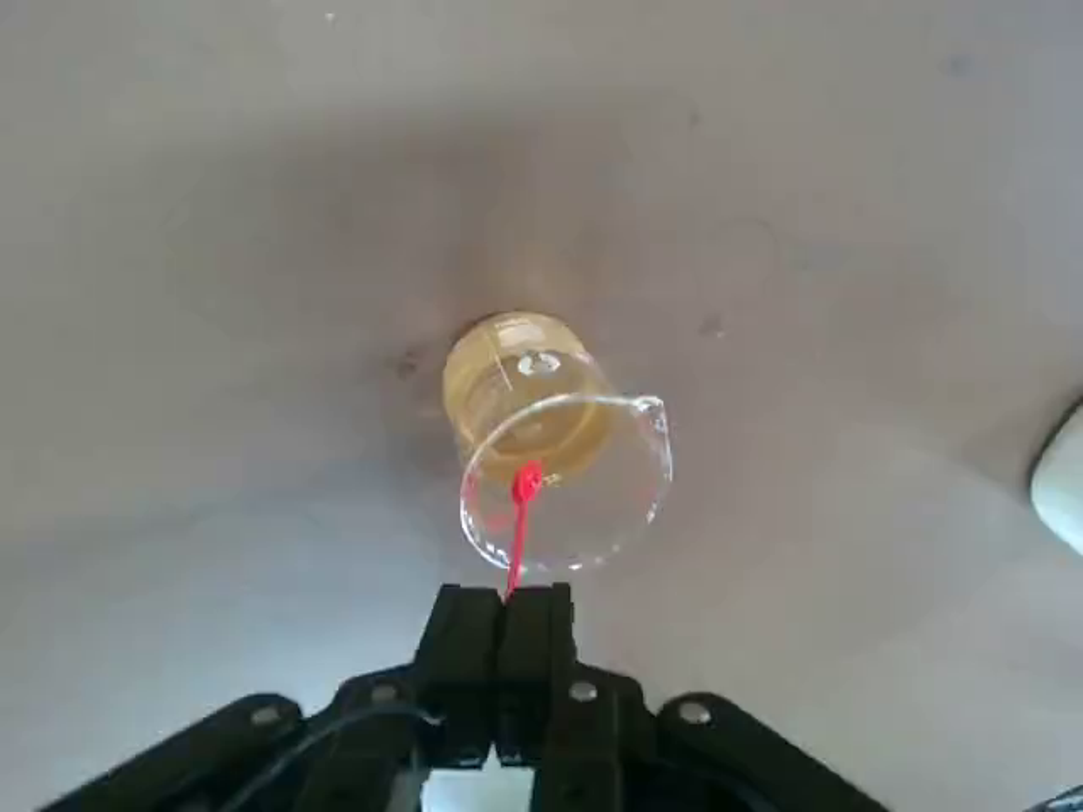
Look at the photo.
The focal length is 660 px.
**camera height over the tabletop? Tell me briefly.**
The lens's height over the tabletop is 27.7 cm.

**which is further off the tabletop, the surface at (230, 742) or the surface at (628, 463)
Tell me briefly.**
Of the surface at (230, 742) and the surface at (628, 463), the surface at (230, 742) is higher.

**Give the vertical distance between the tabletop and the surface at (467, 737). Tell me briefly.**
Measured up from the tabletop, the surface at (467, 737) is at 20.7 cm.

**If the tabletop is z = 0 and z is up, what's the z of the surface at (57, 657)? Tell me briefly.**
Measured up from the tabletop, the surface at (57, 657) is at 0.0 cm.

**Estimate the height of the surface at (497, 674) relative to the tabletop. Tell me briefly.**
Measured up from the tabletop, the surface at (497, 674) is at 20.3 cm.

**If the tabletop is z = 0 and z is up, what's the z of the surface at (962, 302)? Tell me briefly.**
Measured up from the tabletop, the surface at (962, 302) is at 0.0 cm.

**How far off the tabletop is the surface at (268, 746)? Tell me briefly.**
The surface at (268, 746) is 21.3 cm above the tabletop.

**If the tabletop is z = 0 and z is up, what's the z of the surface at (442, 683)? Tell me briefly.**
The surface at (442, 683) is 20.4 cm above the tabletop.

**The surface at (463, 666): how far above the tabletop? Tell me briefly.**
Measured up from the tabletop, the surface at (463, 666) is at 20.0 cm.

